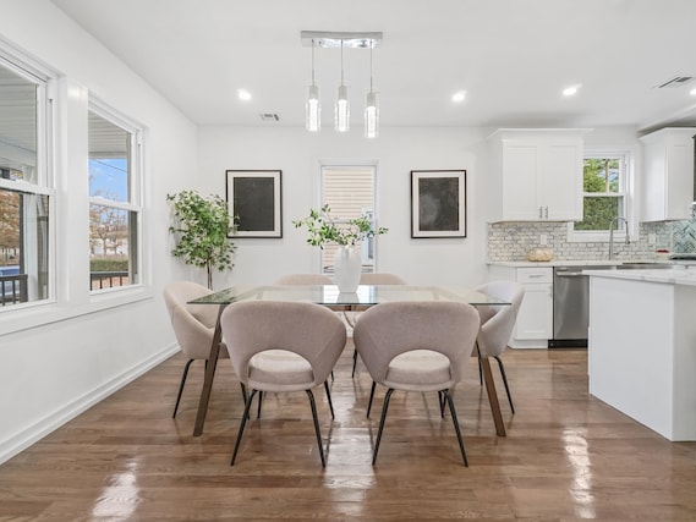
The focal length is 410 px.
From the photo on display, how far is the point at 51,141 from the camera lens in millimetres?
2557

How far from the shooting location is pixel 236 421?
257 centimetres

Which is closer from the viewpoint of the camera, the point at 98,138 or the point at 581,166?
the point at 98,138

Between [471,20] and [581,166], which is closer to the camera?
[471,20]

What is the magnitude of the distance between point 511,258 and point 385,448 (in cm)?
339

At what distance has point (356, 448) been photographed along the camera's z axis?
7.18ft

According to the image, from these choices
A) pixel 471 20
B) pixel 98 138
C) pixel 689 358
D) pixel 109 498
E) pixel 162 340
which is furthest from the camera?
pixel 162 340

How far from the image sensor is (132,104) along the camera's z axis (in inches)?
135

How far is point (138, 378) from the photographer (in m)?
3.41

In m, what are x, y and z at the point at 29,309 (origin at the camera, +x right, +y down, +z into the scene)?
(-1.80, 0.28, 2.35)

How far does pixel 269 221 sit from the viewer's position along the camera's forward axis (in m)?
4.87

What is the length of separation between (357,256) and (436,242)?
7.55 feet

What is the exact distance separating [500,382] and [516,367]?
478mm

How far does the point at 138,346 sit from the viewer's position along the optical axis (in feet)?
11.5

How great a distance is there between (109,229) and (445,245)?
3450 mm

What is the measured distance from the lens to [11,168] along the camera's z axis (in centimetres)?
230

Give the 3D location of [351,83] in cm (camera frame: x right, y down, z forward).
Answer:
(3, -155, 362)

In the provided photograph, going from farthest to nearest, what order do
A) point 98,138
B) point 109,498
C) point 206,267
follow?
1. point 206,267
2. point 98,138
3. point 109,498

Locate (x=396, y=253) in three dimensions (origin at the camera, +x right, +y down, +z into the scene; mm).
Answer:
(582, -87, 4906)

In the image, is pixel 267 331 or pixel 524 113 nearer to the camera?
pixel 267 331

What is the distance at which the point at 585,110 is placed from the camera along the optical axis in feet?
14.3

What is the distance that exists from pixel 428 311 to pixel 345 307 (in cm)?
52

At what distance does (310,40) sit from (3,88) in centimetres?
182
